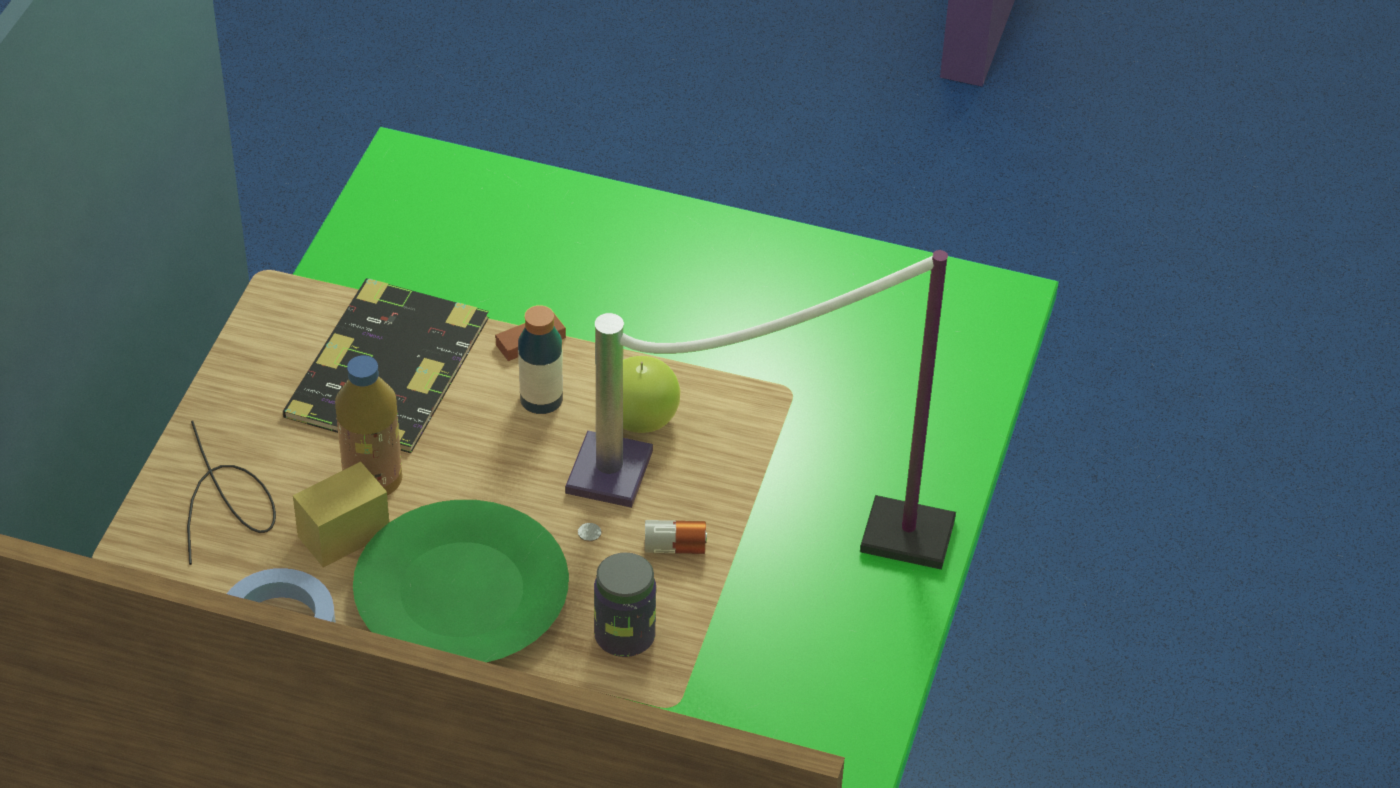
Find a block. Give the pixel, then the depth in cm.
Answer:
(340, 513), 280.0 cm

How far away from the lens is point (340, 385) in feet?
9.815

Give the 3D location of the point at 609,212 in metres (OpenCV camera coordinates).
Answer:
(-0.102, -0.205, 3.201)

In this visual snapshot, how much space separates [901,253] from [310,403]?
683 millimetres

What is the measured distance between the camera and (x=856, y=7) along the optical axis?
16.146 feet

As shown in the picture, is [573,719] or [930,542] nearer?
[573,719]

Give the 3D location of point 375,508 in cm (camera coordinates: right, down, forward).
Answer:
(-32.3, 11.4, 282.6)

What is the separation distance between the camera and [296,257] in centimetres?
446.2

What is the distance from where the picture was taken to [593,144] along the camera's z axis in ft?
15.291

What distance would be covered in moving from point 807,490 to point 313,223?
179.3cm

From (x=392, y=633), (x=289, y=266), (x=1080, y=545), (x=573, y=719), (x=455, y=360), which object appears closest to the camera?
(x=573, y=719)

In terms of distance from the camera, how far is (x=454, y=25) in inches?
191.47

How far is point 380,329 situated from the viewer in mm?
3050

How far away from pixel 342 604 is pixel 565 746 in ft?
2.225

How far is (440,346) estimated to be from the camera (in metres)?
3.034

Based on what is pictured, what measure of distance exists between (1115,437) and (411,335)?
4.975 feet

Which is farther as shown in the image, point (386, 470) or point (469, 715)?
point (386, 470)

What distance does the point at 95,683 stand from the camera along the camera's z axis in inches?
91.12
